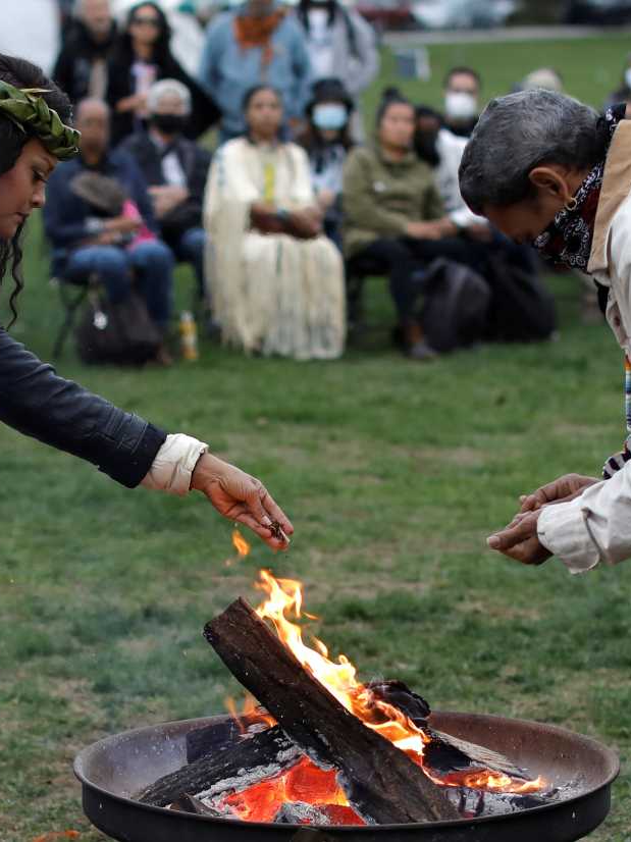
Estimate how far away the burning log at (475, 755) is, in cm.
362.9
